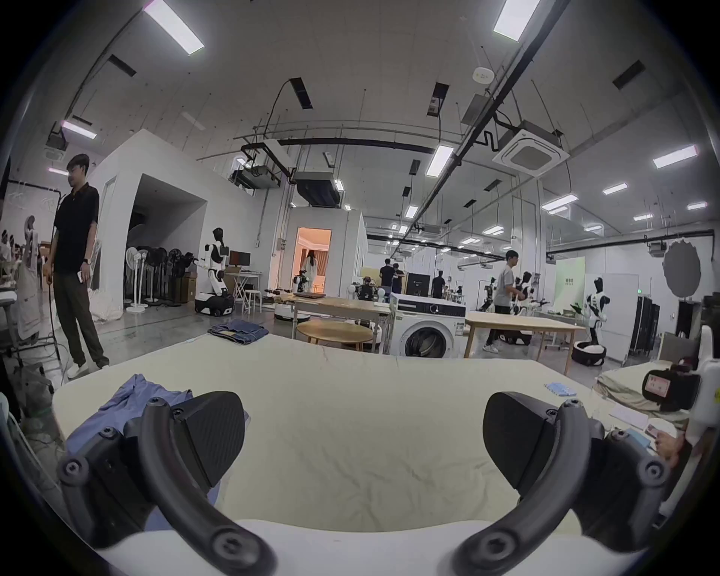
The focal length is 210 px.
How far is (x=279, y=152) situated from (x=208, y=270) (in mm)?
2714

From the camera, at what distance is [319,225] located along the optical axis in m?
6.417

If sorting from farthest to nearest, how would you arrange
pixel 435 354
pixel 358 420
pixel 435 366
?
pixel 435 354
pixel 435 366
pixel 358 420

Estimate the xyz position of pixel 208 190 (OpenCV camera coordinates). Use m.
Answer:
(-3.451, -2.242, 3.736)

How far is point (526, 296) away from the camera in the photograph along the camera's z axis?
3.501 m

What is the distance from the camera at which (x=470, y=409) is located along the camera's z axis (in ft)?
1.896

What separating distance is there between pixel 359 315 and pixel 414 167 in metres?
6.984

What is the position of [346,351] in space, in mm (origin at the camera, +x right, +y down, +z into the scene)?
(-72, 333, 1097)

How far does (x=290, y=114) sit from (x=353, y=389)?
21.541 ft

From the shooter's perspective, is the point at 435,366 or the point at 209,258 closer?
the point at 435,366

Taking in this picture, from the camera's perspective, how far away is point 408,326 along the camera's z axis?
1.597m

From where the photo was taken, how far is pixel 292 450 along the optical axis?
35.5 cm

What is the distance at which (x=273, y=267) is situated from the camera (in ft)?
19.506

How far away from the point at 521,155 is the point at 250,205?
6.506 meters

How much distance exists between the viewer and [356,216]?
21.039 feet

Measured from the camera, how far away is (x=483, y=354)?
3.043m

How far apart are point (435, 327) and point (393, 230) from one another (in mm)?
7984

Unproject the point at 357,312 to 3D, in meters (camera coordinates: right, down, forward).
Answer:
(-0.025, 0.194, 1.723)

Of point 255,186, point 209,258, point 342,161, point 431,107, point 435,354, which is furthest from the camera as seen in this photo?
point 342,161

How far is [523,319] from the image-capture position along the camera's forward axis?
6.468 feet

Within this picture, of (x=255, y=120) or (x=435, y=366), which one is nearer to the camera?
(x=435, y=366)

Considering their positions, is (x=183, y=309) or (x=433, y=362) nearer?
(x=433, y=362)

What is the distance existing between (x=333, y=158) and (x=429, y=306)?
7.247 m
